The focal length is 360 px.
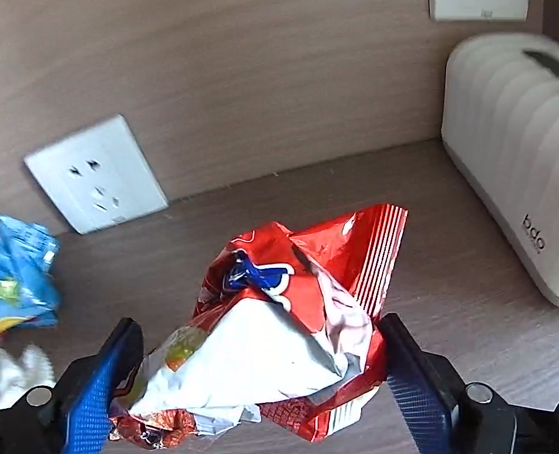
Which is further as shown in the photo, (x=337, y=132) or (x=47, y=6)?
(x=337, y=132)

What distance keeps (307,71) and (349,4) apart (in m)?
0.052

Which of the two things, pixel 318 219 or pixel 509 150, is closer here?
pixel 509 150

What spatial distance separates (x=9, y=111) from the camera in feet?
0.626

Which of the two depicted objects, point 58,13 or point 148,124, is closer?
point 58,13

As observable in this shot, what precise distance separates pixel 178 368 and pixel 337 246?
6.7 centimetres

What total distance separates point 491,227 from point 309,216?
12.2 centimetres

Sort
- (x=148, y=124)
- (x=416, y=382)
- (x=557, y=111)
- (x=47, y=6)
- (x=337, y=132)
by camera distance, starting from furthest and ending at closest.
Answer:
(x=337, y=132) > (x=148, y=124) > (x=47, y=6) > (x=557, y=111) > (x=416, y=382)

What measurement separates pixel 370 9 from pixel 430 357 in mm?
197

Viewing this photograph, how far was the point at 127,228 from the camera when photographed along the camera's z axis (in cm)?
26.7

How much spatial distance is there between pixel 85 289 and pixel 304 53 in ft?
0.727

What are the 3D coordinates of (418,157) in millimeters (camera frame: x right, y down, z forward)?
(106, -53, 257)

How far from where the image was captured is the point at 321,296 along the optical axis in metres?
0.098

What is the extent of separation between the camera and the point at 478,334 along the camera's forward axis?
161 millimetres

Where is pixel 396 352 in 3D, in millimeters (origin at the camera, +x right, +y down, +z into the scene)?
(35, 36, 98)

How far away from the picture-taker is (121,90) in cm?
20.3

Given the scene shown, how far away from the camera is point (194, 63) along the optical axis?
201 millimetres

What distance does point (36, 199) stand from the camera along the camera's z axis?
25.0cm

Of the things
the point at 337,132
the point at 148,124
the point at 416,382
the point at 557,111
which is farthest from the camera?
the point at 337,132

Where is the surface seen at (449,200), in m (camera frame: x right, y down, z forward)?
(0.115, -0.018, 0.224)

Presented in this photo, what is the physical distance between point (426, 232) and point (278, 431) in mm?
143

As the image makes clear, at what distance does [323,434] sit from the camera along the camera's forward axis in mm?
110

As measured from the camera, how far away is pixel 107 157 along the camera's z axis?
0.227 metres
